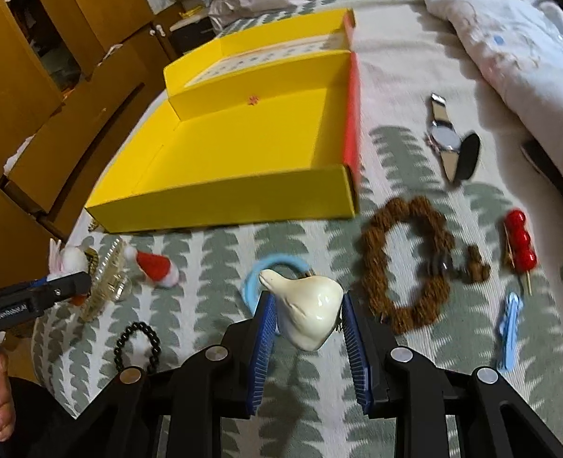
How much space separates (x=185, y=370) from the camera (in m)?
0.072

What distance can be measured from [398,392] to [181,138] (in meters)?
0.471

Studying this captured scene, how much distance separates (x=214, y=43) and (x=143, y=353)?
2.125 ft

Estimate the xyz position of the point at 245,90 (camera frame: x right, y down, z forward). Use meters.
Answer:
(-0.060, -0.220, 0.426)

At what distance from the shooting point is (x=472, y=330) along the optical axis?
0.161 m

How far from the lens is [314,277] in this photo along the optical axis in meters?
0.128

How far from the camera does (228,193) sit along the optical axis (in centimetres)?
24.3

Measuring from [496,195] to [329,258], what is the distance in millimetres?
168

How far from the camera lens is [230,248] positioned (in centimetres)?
27.3

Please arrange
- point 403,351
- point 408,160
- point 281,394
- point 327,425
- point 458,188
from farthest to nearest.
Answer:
point 408,160 → point 458,188 → point 281,394 → point 327,425 → point 403,351

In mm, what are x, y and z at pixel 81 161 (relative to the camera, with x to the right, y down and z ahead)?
(-803, -261, 941)

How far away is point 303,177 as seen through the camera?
0.696ft

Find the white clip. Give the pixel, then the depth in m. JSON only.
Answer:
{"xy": [308, 306], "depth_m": 0.117}

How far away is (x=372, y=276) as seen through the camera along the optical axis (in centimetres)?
19.6

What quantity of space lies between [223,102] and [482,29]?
446mm

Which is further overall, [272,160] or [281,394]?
[272,160]

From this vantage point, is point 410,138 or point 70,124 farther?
point 70,124

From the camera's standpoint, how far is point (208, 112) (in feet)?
1.540
